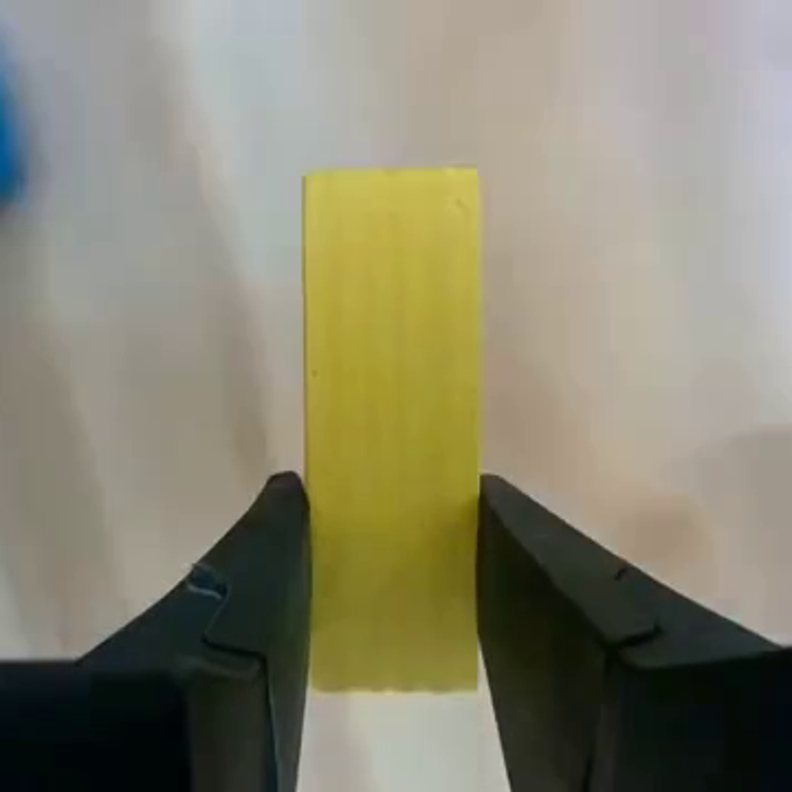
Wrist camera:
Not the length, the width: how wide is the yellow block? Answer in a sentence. I'd put it at 2 cm.
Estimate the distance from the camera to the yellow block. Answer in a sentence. That's 10 cm.
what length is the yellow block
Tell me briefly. around 7 cm
